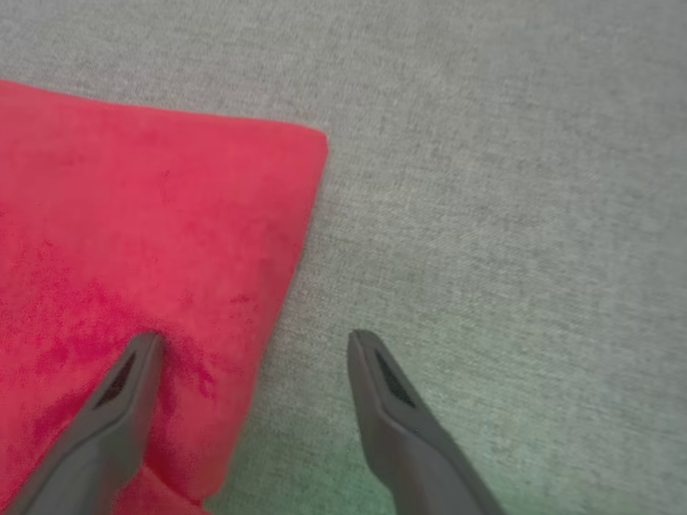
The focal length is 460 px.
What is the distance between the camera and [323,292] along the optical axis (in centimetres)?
13.6

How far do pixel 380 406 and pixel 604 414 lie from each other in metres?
0.078

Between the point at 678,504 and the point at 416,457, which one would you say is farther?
the point at 678,504

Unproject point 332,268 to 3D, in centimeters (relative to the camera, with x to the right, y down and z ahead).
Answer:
(-0.4, 0.3, 13.9)

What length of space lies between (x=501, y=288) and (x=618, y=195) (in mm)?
51

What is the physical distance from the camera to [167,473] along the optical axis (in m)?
0.103

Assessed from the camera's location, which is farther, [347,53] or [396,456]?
[347,53]

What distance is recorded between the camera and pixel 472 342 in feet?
0.447

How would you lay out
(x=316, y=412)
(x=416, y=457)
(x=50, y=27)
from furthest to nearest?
(x=50, y=27) > (x=316, y=412) > (x=416, y=457)

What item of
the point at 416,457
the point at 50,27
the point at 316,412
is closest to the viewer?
the point at 416,457

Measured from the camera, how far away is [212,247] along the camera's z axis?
0.113 metres

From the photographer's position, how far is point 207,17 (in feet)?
0.583

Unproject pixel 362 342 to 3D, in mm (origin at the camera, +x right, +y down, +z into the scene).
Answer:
(4, 19, 103)

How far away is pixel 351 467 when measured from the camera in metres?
0.121

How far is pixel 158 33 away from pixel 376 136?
97 millimetres

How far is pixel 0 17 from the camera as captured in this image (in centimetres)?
17.0

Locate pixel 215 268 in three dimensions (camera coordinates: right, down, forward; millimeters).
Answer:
(-32, 3, 113)

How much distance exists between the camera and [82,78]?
15.9 centimetres

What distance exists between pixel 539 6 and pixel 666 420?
154mm

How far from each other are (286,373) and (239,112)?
9.1cm

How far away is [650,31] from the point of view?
0.649ft

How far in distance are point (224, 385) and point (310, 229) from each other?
5.6cm
